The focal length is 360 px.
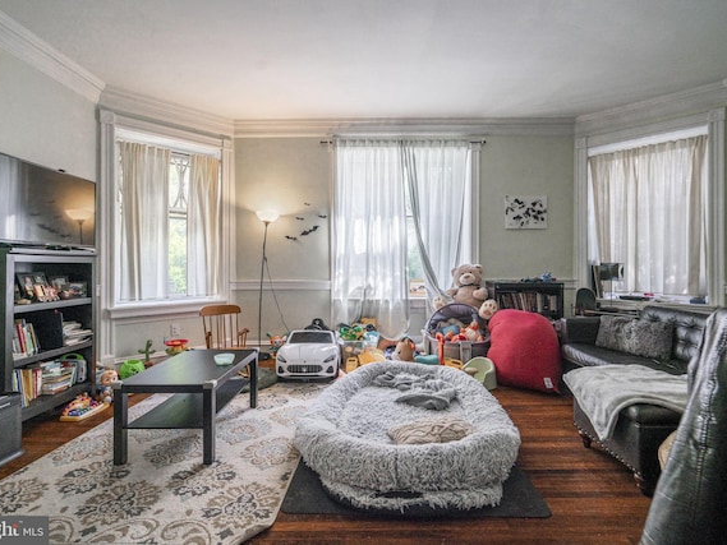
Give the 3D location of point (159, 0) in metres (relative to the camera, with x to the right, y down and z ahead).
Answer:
(-1.35, -1.79, 2.40)

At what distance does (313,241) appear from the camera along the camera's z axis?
4417mm

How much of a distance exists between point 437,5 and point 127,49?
97.5 inches

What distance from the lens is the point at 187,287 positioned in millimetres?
4241

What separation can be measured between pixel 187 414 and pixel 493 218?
148 inches

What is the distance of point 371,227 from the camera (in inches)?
171

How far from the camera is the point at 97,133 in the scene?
3.63 metres

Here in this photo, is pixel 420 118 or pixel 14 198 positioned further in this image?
pixel 420 118

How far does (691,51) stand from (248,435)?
14.8 ft

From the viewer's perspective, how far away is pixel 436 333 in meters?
3.73

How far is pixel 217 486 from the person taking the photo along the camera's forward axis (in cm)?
179

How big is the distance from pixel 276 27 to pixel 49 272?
2687mm

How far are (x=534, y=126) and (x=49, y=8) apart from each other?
4568mm

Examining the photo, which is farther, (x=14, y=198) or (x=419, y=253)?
(x=419, y=253)

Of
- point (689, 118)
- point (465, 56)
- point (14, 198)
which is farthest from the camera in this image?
point (689, 118)

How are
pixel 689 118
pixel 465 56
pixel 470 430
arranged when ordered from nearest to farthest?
pixel 470 430 < pixel 465 56 < pixel 689 118

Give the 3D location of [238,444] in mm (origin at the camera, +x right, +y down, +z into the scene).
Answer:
(-759, 1047, 2204)

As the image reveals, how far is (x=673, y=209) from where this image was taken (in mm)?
3759

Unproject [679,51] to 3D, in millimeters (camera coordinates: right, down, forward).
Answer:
(2595, -1817, 2924)

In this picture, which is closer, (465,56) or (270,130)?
(465,56)

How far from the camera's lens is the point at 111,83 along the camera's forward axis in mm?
3548

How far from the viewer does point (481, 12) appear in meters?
2.47

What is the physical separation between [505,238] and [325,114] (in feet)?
8.55
